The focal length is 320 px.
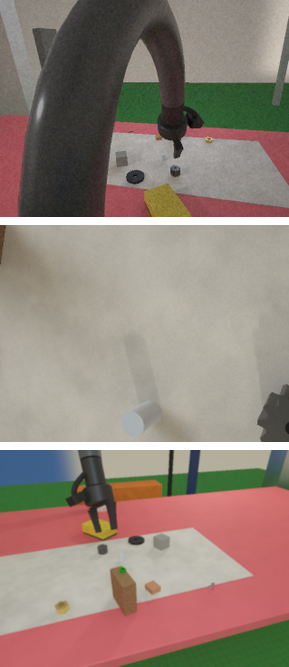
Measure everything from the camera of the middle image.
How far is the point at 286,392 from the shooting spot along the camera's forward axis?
0.135 metres

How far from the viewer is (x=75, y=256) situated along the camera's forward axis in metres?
0.203

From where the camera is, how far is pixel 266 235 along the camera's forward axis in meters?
0.151

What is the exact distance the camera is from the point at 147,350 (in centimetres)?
18.4

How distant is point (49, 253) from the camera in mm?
212

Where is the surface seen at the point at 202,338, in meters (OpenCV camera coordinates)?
(0.031, 0.003, 0.169)

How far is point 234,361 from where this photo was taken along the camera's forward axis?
0.161m

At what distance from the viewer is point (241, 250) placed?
157mm

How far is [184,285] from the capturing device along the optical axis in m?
0.172

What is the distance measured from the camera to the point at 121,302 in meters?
0.190

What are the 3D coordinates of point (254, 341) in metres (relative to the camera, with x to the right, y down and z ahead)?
(0.055, 0.004, 0.156)
